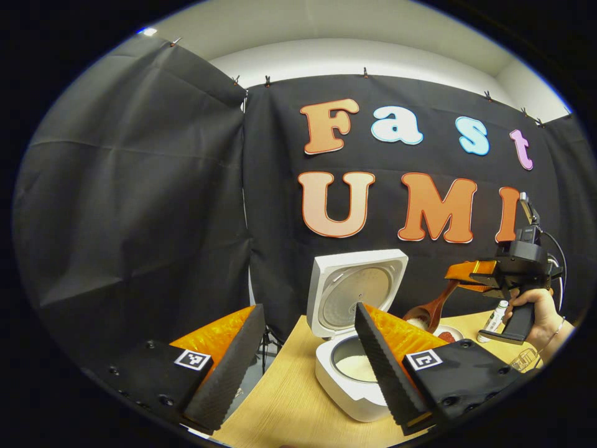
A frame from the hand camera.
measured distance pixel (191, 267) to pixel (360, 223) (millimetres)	677
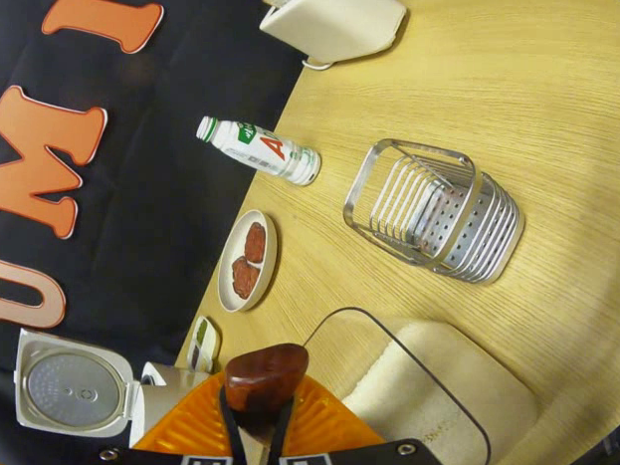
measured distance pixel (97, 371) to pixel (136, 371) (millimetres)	622
